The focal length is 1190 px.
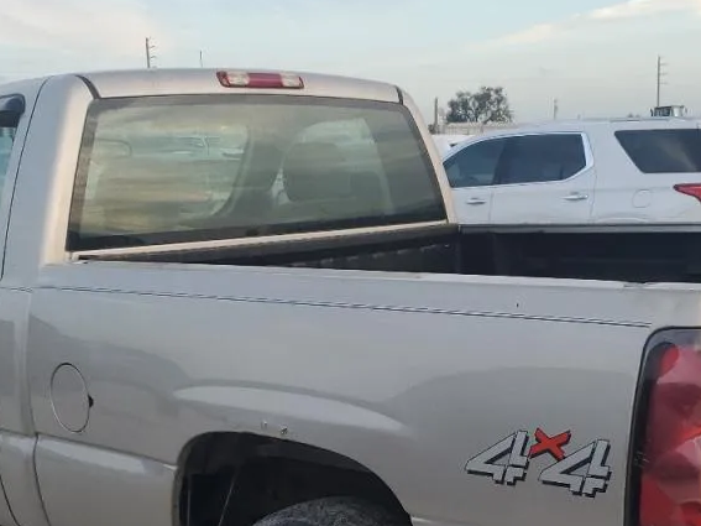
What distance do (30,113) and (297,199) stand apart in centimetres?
92

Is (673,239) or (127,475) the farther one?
(673,239)

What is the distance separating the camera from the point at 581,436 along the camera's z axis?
225cm

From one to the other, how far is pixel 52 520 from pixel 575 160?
716cm

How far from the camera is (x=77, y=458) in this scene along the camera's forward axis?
3433 mm

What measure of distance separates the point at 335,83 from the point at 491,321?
2176 millimetres

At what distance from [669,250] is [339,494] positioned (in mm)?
1832

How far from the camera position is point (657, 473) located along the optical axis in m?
2.16

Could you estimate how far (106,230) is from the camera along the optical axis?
3.72 meters

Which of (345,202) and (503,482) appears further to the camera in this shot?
(345,202)

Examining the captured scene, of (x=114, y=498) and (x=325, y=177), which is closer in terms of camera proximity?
(x=114, y=498)

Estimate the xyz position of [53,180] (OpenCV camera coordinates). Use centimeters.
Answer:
(-88, -24, 364)

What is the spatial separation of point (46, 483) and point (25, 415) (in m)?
0.21

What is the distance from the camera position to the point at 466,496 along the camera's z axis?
8.03 feet

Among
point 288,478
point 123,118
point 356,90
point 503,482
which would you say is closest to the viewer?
point 503,482

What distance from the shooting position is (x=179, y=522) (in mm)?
3213

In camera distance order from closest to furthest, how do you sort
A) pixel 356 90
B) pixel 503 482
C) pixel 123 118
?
pixel 503 482 → pixel 123 118 → pixel 356 90

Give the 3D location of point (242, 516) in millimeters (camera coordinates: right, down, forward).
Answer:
(-303, 712, 3305)

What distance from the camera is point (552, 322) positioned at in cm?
234

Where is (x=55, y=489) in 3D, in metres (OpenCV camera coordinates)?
(-0.88, 0.67, 3.54)

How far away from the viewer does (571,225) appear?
456cm

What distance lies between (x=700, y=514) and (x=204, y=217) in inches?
87.0

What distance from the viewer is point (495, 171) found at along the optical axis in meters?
10.6
